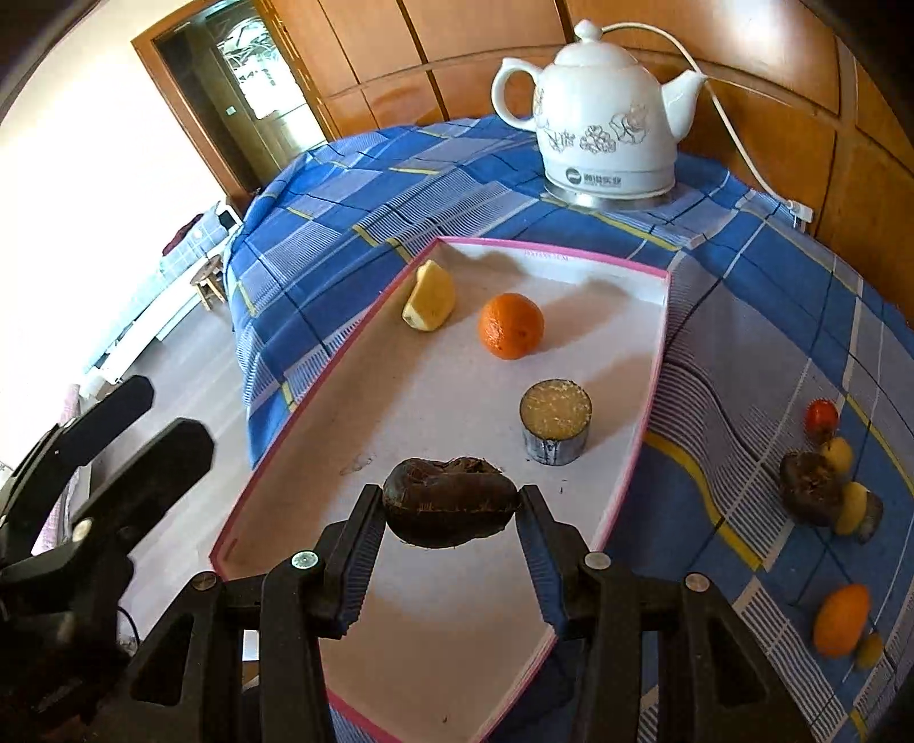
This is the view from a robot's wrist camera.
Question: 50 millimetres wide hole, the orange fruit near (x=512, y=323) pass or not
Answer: Yep

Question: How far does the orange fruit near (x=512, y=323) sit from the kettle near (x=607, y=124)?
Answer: About 217 millimetres

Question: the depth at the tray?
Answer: About 140 millimetres

